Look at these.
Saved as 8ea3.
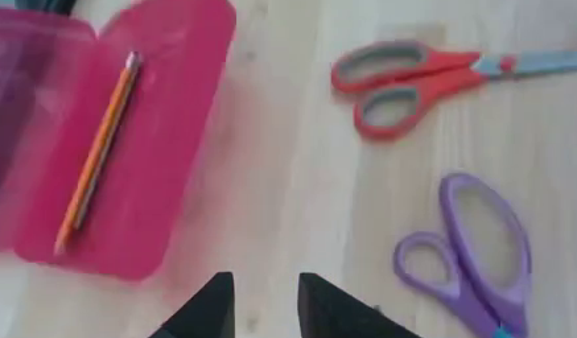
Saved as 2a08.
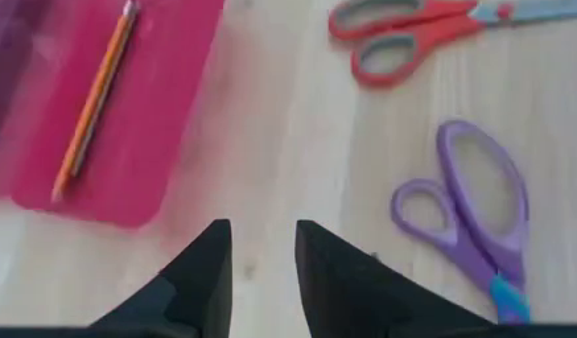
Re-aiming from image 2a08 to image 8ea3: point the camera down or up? up
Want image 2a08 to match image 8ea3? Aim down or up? up
